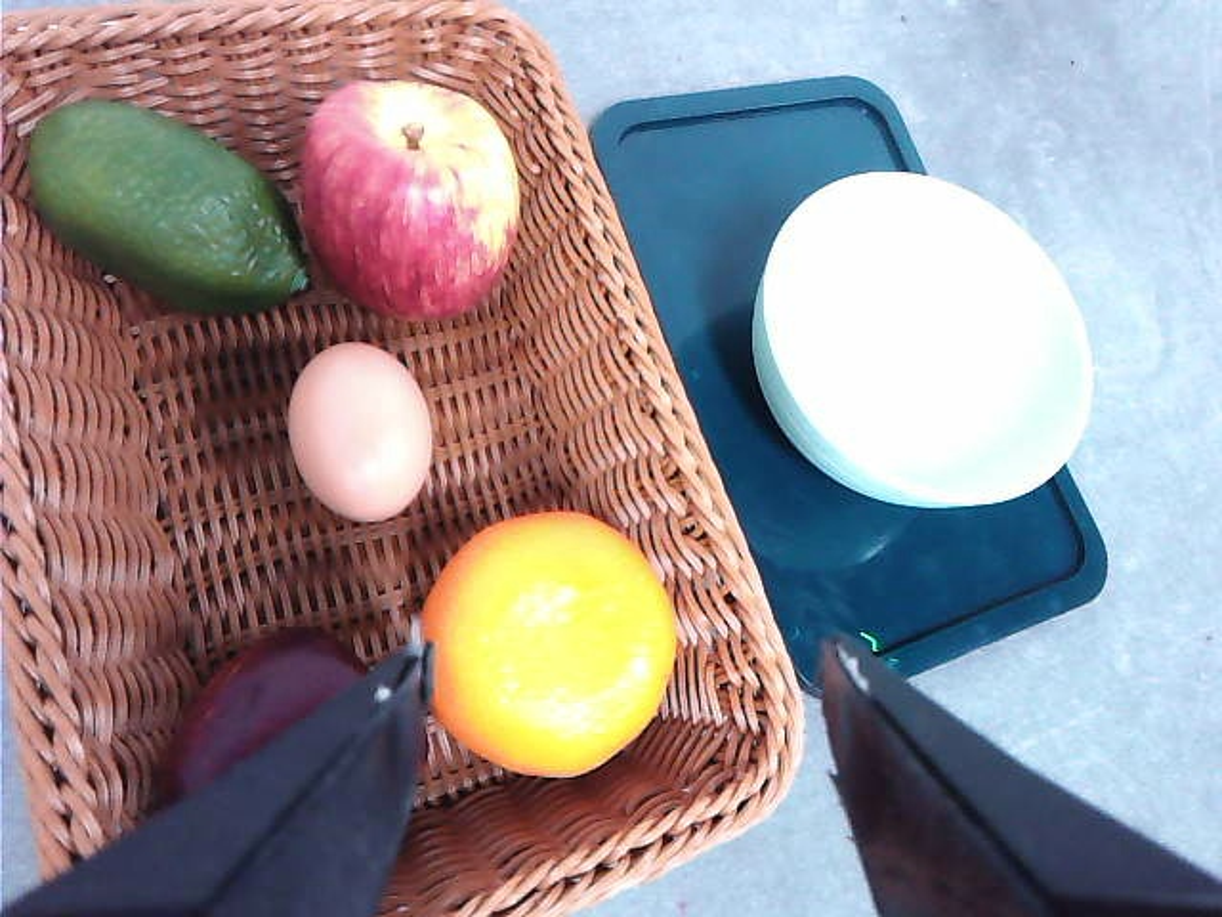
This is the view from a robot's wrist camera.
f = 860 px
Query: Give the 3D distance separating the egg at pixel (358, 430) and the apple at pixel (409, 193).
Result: 7.4 cm
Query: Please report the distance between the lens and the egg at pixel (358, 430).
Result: 26.8 cm
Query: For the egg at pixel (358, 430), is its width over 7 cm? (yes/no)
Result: no
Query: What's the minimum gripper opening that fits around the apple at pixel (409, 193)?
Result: 6.7 cm
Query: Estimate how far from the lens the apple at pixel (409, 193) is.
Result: 26.4 cm
